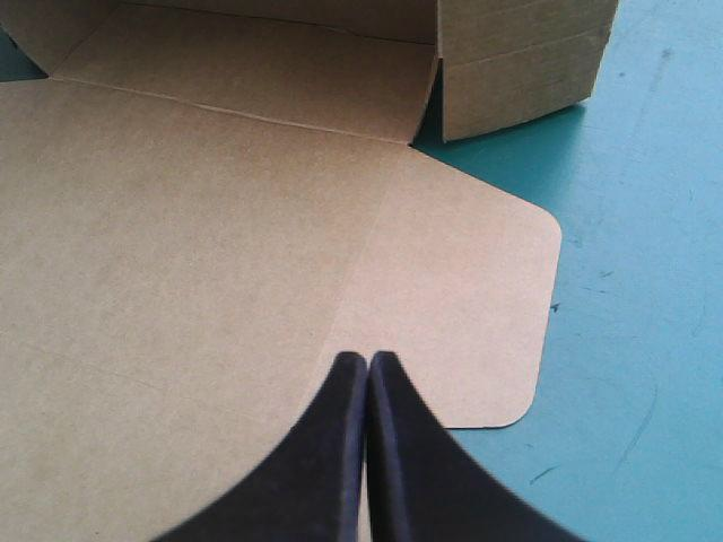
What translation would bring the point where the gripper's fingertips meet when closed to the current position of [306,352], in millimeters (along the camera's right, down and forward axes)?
(-27, 21, 150)

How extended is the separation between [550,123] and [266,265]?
0.639 feet

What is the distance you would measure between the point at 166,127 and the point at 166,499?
23.1cm

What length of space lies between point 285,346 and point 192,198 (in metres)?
0.12

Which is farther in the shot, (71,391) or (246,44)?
(246,44)

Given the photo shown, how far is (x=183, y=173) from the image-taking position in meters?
0.34

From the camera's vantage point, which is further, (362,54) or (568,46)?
(362,54)

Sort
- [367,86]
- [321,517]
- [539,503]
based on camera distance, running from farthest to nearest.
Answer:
1. [367,86]
2. [539,503]
3. [321,517]

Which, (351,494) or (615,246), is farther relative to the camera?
(615,246)

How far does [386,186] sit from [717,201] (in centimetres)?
17.9

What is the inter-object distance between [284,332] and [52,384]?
0.11 metres

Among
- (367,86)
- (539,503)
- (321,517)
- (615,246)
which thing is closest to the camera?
(321,517)

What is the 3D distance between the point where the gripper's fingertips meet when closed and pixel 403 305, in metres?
0.16

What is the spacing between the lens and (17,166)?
357 millimetres

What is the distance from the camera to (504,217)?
12.16 inches

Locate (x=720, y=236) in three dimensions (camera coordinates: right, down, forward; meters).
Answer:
(0.187, -0.004, 0.293)

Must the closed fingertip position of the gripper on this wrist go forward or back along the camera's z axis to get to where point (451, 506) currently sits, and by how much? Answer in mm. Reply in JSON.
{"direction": "back", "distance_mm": 56}

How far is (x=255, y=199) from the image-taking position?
329mm

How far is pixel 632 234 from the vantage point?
0.975ft

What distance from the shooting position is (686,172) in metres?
0.32

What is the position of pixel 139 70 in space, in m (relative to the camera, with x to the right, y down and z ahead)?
(-0.158, -0.125, 0.403)

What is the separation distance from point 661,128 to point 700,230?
7.5 centimetres

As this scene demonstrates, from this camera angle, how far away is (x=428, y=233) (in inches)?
12.07

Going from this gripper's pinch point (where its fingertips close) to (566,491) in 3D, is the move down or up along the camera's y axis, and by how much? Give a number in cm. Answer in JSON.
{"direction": "down", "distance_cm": 6.9}

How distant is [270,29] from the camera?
419mm

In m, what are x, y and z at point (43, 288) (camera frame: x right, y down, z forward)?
(-0.171, 0.024, 0.304)

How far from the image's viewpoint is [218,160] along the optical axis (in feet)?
1.14
